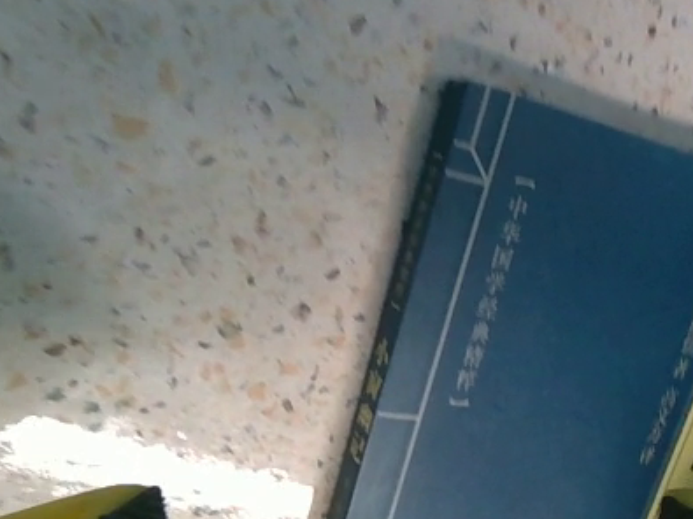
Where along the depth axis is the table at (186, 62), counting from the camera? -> Roughly 4 in.
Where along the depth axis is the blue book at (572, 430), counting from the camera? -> Roughly 6 in.
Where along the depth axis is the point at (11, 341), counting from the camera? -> Roughly 5 in.
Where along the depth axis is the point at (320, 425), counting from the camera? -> Roughly 6 in.
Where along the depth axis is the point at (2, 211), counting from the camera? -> Roughly 4 in.
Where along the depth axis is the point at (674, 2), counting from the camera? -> Roughly 6 in.
